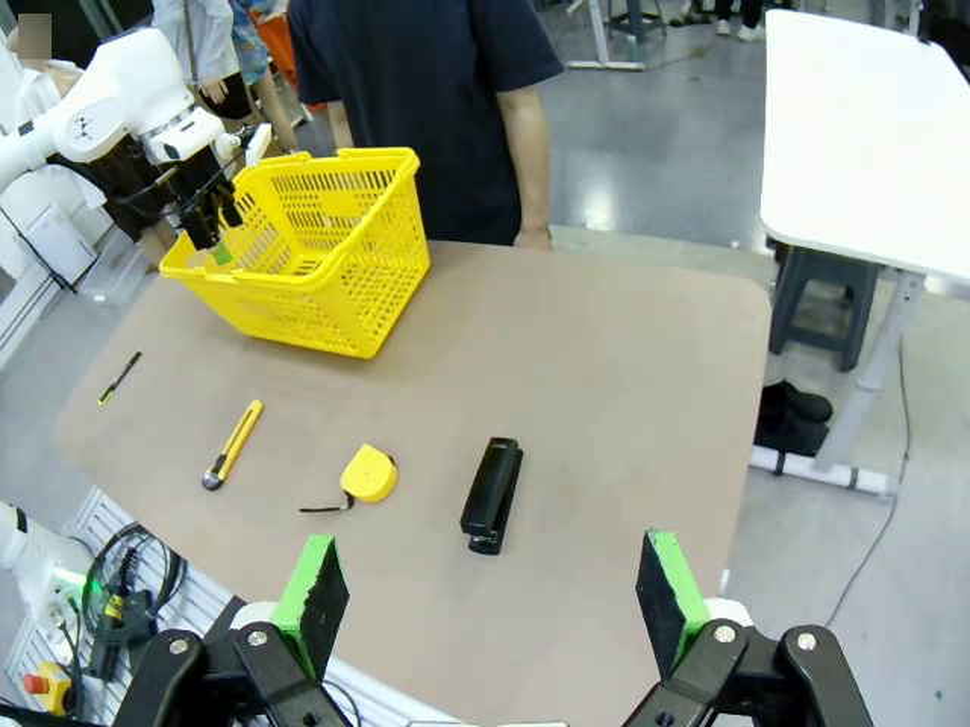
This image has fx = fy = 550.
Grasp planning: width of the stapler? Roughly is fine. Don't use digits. Four centimetres
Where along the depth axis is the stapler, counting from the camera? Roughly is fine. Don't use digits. Fifty-three centimetres
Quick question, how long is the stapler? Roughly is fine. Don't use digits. Twelve centimetres
